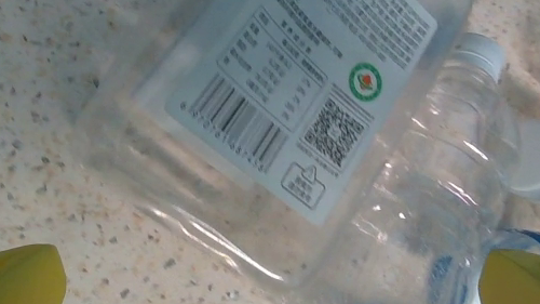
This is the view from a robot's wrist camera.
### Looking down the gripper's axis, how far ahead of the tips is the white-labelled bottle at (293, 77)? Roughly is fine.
5cm.

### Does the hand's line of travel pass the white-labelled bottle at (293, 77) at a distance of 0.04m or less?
Yes.

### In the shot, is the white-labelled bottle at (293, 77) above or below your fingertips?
Above.

